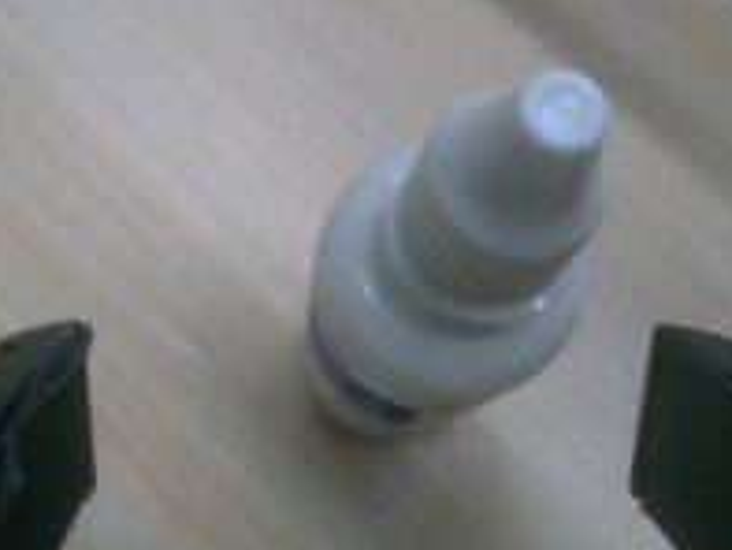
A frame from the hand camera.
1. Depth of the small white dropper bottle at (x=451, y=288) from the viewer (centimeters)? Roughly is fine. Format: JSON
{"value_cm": 8}
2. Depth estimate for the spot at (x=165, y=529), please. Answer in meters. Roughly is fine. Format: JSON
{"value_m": 0.13}
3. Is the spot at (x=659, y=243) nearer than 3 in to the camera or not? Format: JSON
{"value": false}
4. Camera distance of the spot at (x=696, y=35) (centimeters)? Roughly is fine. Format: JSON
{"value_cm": 16}
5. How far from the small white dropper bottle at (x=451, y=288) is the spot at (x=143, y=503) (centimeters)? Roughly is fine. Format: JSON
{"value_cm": 8}
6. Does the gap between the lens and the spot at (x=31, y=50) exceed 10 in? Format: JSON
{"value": false}
